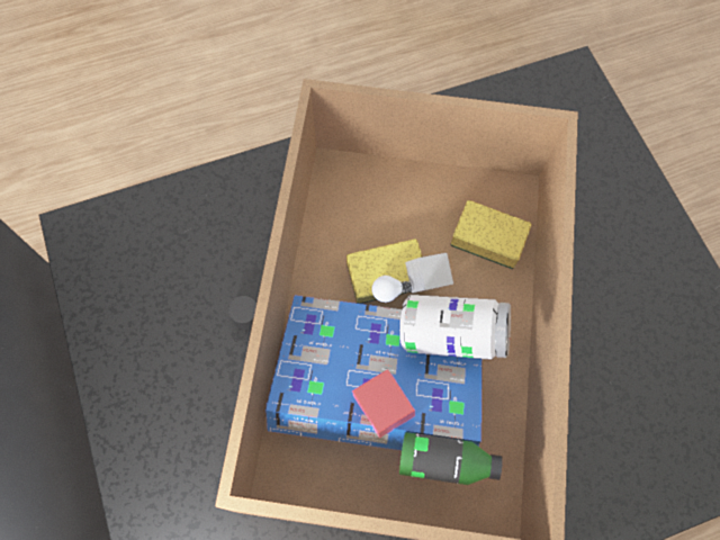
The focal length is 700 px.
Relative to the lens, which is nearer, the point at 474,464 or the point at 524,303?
the point at 474,464

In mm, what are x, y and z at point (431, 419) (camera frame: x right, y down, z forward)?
(92, 192, 902)

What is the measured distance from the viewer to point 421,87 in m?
2.139

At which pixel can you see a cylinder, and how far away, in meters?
(243, 312), 1.035 meters

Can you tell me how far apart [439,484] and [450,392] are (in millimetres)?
146

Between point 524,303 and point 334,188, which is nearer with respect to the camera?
point 524,303

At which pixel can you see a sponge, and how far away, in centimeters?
(491, 234), 107.5 centimeters

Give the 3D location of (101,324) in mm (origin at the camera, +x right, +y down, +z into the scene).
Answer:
(-392, 83, 1062)

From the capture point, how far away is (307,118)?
1028 mm

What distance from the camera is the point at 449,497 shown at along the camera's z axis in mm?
971

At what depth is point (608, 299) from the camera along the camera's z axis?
3.551 feet

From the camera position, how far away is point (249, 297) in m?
1.044

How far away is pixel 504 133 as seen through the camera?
3.471 ft

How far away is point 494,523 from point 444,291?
341mm

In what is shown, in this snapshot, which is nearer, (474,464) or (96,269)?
(474,464)

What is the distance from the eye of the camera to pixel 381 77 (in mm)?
2152

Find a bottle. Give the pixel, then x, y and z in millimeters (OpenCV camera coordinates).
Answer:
(447, 460), at (106, 231, 849)

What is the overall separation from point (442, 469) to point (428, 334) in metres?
0.170

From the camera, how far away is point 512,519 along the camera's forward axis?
96.2 centimetres

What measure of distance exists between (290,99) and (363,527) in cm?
156.3
